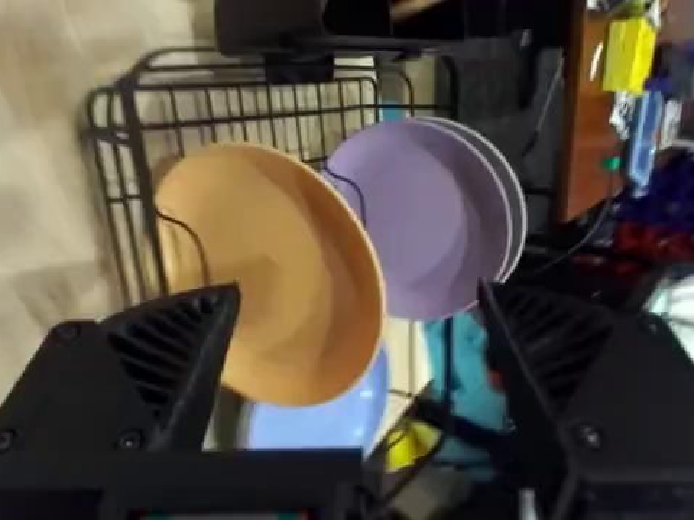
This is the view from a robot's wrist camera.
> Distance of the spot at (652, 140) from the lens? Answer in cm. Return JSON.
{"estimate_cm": 176.4}
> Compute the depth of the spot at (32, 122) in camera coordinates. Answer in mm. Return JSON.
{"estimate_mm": 299}
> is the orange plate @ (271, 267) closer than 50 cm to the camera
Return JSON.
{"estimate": true}
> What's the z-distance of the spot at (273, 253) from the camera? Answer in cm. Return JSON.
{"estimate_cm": 33.8}
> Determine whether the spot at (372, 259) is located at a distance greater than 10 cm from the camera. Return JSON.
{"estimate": true}
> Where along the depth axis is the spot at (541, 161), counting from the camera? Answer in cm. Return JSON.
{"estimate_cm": 299.3}
